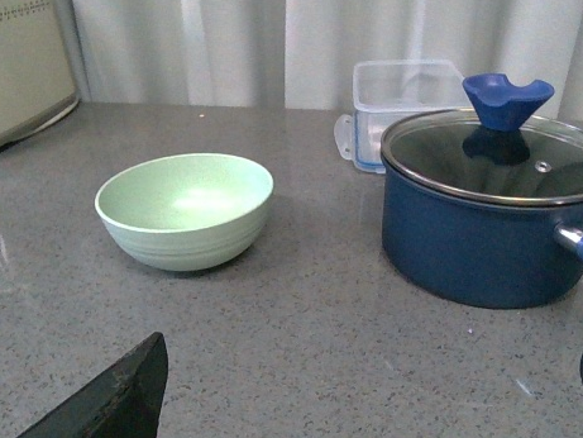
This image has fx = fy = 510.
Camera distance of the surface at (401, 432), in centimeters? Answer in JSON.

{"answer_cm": 25.8}

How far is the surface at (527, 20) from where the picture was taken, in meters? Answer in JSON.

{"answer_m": 0.636}

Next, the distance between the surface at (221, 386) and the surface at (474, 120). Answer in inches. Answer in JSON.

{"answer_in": 11.0}

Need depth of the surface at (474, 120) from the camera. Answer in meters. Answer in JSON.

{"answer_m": 0.398}

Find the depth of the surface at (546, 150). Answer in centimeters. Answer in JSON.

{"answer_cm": 35.1}

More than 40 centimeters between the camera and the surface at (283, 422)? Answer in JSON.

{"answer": false}

